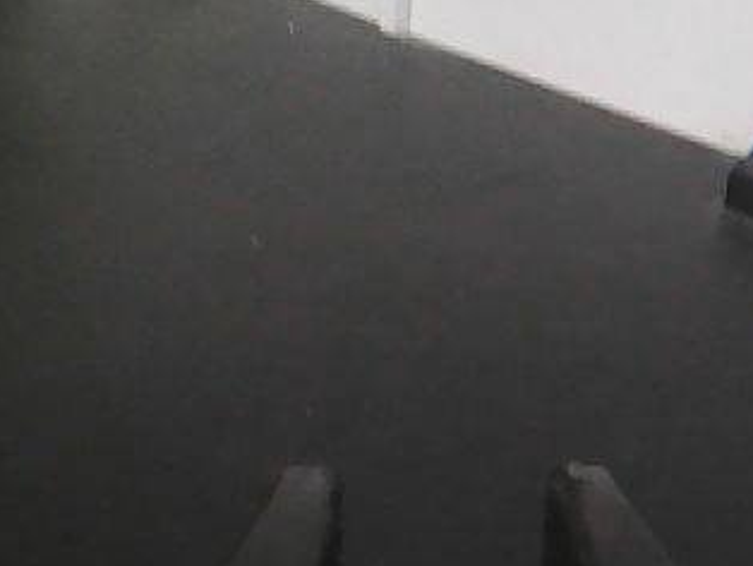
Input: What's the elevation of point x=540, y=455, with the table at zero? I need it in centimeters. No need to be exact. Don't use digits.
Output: zero centimetres
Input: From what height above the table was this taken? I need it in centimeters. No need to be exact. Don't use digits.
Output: twenty-four centimetres
